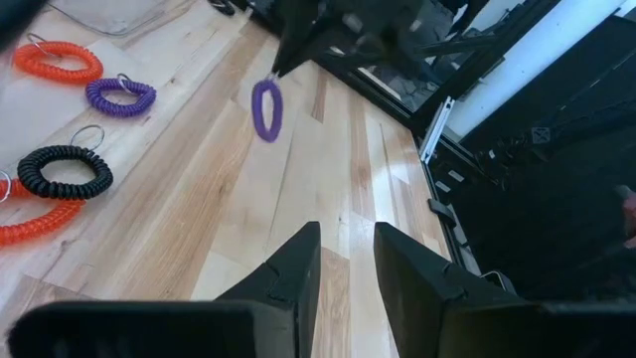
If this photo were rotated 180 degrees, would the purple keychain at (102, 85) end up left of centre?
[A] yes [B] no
[B] no
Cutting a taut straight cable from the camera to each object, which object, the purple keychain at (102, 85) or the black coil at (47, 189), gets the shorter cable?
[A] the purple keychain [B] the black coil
[B] the black coil
